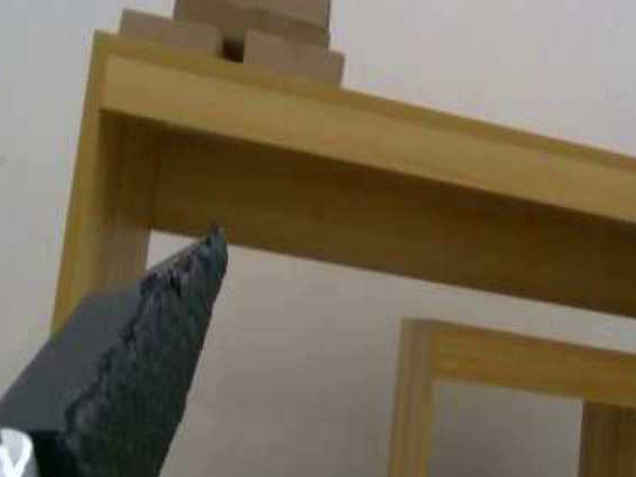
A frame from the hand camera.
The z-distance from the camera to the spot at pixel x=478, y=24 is 1.65 m.
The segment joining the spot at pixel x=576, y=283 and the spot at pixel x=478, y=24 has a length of 0.70 m.
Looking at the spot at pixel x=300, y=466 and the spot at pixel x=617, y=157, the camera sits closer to the spot at pixel x=617, y=157.
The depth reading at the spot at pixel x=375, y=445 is 1.54 m.
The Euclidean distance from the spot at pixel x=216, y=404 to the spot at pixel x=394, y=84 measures 0.86 m.
